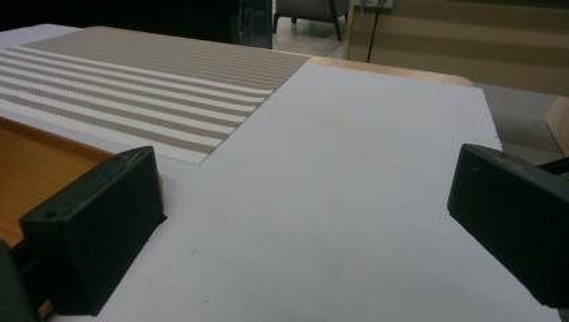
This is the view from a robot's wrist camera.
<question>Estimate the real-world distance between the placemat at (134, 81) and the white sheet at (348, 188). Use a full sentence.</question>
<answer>distance from the placemat at (134, 81) to the white sheet at (348, 188) is roughly 30.1 cm</answer>
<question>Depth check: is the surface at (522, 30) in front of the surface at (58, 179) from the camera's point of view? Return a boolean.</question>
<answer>False</answer>
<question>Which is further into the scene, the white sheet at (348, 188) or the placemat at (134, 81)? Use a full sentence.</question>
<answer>From the camera's viewpoint, the farther of the white sheet at (348, 188) and the placemat at (134, 81) is the placemat.</answer>
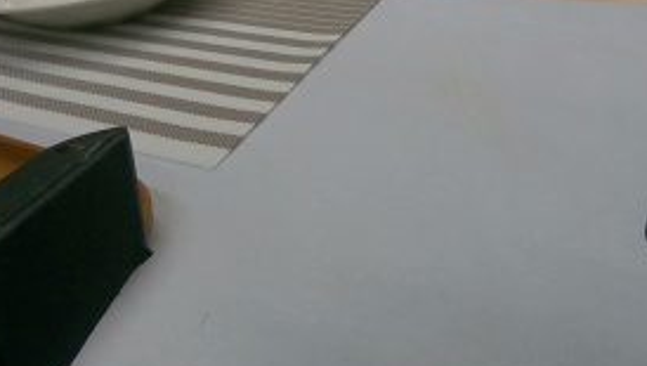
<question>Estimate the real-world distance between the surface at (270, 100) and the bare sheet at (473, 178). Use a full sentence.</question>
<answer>distance from the surface at (270, 100) to the bare sheet at (473, 178) is roughly 12.1 cm</answer>
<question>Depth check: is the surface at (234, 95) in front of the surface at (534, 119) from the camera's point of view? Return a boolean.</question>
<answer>False</answer>
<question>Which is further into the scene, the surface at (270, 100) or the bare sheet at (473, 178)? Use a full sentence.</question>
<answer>From the camera's viewpoint, the farther of the surface at (270, 100) and the bare sheet at (473, 178) is the surface at (270, 100).</answer>
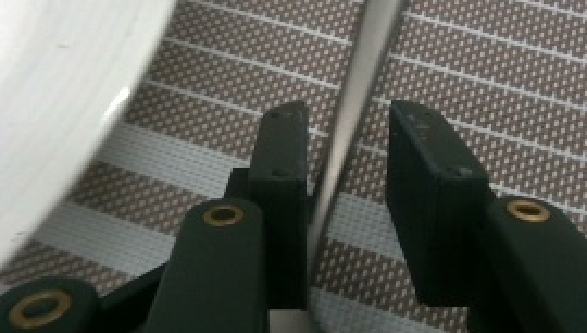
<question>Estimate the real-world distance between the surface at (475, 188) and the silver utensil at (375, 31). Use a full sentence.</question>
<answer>distance from the surface at (475, 188) to the silver utensil at (375, 31) is roughly 6.4 cm</answer>
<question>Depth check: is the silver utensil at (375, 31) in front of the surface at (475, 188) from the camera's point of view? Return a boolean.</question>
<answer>False</answer>
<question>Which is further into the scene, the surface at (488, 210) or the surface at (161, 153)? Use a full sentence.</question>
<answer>From the camera's viewpoint, the farther of the surface at (488, 210) and the surface at (161, 153) is the surface at (161, 153).</answer>
